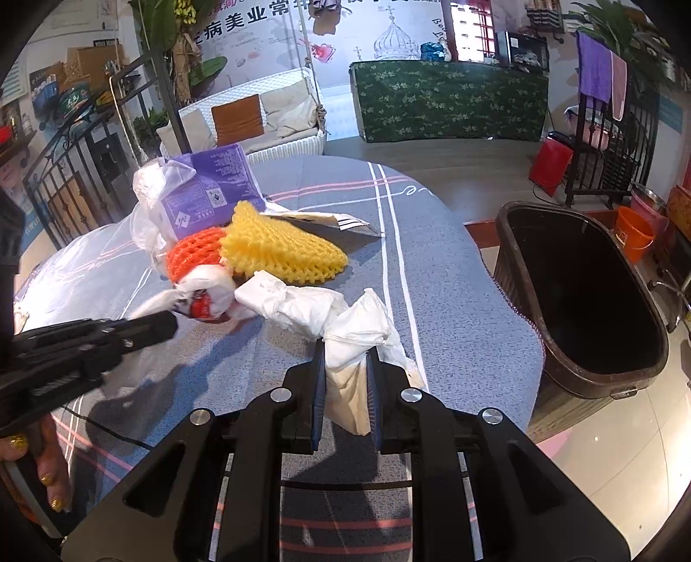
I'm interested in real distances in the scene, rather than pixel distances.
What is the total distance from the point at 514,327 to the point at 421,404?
10.8 centimetres

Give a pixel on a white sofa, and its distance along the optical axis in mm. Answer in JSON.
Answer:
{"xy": [282, 145], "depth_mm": 1191}

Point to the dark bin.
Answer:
(579, 294)

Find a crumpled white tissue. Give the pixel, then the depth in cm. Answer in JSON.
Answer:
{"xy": [311, 307], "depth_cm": 11.0}

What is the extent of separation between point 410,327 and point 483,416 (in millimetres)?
97

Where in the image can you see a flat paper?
(328,222)

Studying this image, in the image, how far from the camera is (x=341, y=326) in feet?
0.340

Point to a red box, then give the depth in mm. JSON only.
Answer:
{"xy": [551, 164], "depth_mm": 1050}

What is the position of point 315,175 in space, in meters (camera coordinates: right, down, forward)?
(-0.047, -0.156, 0.371)

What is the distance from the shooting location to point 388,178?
0.322 meters

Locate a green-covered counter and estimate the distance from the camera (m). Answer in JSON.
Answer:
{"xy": [449, 101], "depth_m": 1.676}

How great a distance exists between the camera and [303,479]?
98 millimetres

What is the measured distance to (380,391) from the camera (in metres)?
0.079

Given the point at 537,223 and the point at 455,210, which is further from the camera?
the point at 455,210

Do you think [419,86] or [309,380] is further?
[419,86]

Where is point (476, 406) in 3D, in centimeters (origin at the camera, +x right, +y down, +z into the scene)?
(6.5, 6.3, 11.3)

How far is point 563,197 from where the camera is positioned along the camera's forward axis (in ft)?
3.373

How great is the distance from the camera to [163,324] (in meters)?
0.124

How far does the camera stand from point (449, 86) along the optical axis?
5.211 feet

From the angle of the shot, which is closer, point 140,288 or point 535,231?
point 140,288

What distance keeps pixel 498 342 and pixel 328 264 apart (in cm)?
12.6

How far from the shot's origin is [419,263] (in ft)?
0.657

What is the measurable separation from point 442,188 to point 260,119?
4.015 feet
